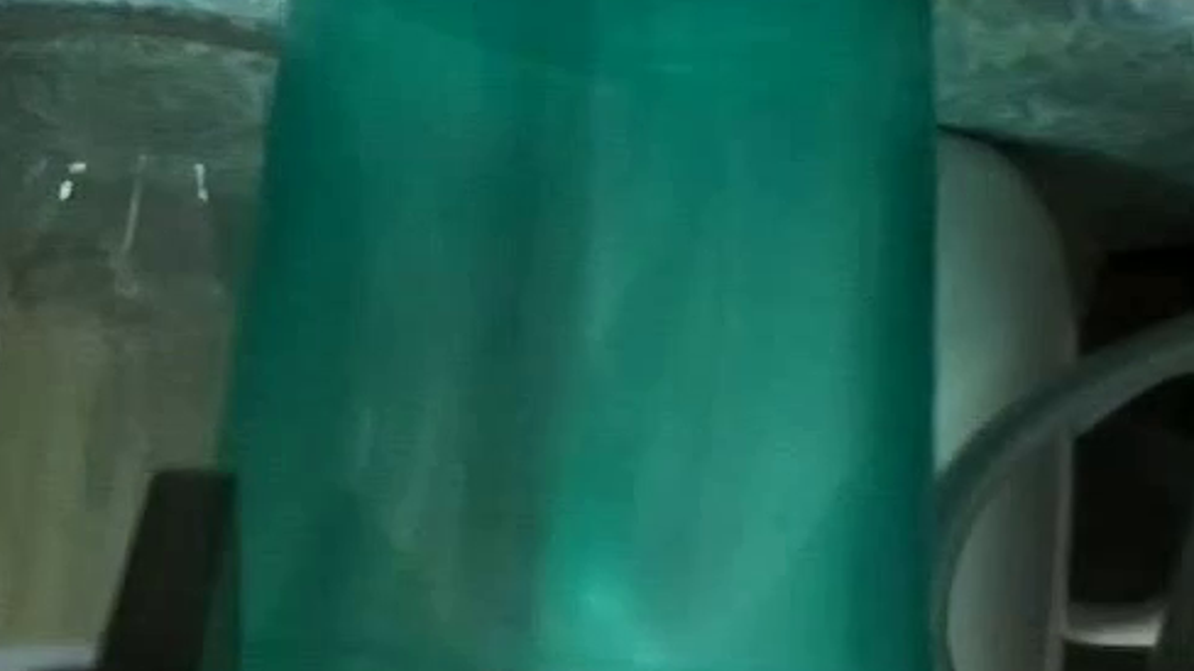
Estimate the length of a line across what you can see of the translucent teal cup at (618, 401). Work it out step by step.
Real span ≈ 6.5 cm
Endpoints: (233, 401), (928, 401)
Span in pixels = 928 - 233 = 695 px
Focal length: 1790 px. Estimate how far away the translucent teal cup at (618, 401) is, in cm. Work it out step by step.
Depth = focal length * real span / span in pixels = 1790 * 6.5 / 695 = 16.7 cm
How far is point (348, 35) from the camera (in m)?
0.170
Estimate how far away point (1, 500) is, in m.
0.265
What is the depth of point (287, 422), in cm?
16.4
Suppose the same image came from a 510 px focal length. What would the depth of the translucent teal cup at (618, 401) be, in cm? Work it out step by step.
Depth = focal length * real span / span in pixels = 510 * 6.5 / 695 = 4.8 cm
